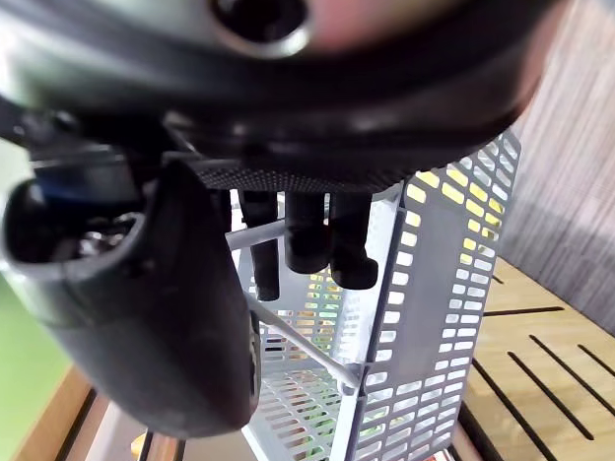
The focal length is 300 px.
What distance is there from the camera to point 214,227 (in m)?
0.070

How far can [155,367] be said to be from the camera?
0.069 metres

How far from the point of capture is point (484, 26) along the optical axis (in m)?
0.047

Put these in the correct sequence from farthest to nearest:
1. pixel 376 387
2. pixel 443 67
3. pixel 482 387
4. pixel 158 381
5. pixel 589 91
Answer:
pixel 589 91
pixel 482 387
pixel 376 387
pixel 158 381
pixel 443 67

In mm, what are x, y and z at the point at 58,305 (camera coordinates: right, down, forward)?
(-48, 14, 57)

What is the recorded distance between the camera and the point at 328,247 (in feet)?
0.418

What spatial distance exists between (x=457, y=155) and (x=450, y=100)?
0.054 ft

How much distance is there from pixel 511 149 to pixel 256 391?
0.255 metres

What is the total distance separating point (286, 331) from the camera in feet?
0.510

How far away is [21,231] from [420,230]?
181mm

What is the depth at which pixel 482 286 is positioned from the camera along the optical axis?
0.248m

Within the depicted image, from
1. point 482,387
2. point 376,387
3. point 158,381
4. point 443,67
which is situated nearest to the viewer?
point 443,67

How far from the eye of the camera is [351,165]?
0.069 m

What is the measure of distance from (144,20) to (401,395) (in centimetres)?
22.6

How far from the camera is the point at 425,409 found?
0.698ft

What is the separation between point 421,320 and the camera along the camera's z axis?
0.200 meters

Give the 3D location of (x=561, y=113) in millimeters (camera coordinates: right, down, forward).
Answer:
(802, -369, 933)

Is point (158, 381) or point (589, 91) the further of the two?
point (589, 91)

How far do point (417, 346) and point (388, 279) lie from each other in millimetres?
61

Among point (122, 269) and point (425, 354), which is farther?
point (425, 354)

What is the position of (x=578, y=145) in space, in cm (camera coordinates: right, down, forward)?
(80.2, -25.3, 87.3)

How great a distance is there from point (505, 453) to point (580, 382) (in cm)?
25.8
